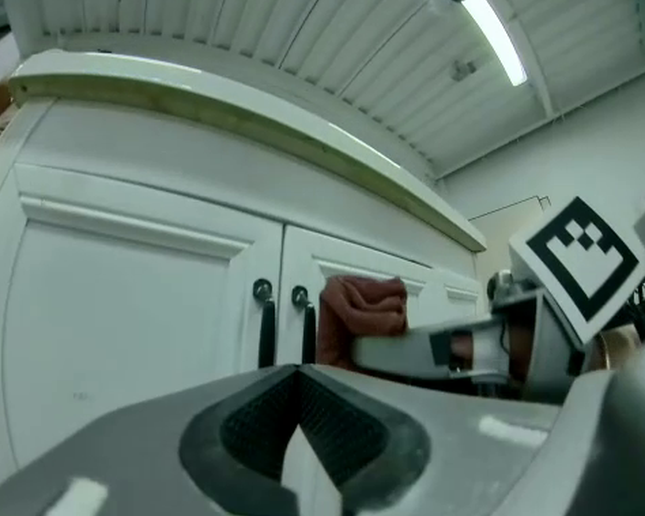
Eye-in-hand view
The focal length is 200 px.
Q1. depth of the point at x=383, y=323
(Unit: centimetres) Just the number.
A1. 14.2

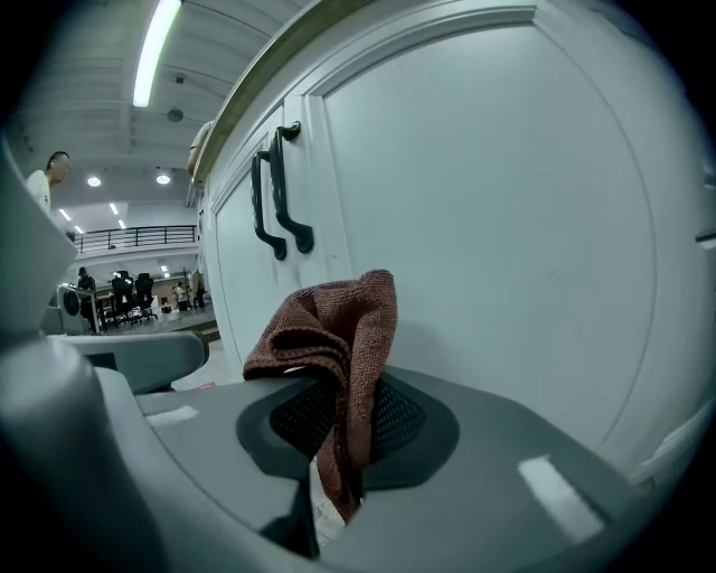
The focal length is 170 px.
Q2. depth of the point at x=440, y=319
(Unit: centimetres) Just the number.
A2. 8.4

